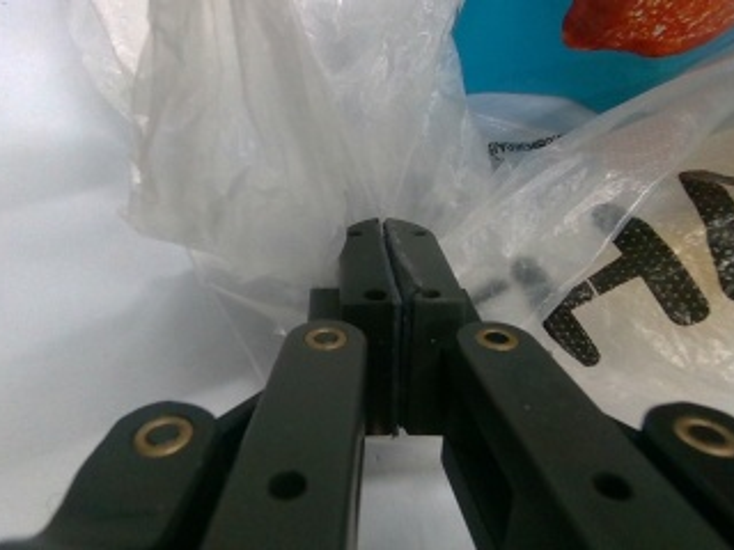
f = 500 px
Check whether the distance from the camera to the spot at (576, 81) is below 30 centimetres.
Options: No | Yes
Yes
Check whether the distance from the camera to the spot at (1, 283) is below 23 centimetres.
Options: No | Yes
Yes
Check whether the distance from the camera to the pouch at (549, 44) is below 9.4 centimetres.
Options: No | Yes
No
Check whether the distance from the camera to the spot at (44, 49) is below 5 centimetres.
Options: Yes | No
No
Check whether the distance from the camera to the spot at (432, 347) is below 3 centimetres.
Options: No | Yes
No
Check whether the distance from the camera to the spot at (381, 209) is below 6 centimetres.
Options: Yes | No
No
